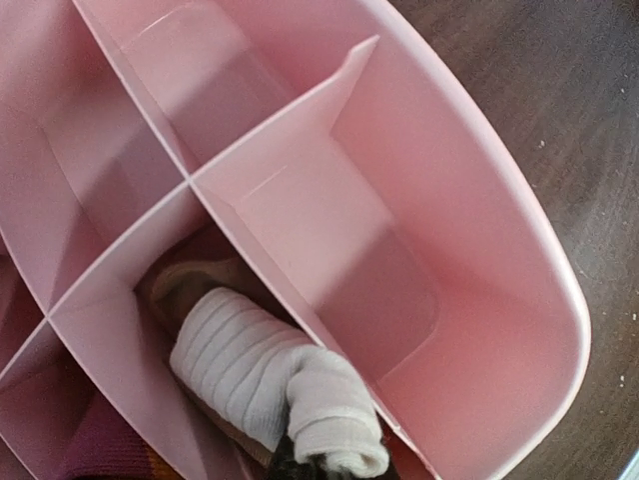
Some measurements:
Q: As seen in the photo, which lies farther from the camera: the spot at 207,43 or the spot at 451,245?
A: the spot at 207,43
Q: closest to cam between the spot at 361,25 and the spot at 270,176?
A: the spot at 361,25
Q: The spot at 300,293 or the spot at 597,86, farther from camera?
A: the spot at 597,86
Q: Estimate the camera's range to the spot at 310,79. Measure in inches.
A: 5.2 in
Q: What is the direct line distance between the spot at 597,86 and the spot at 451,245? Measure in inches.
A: 8.2 in
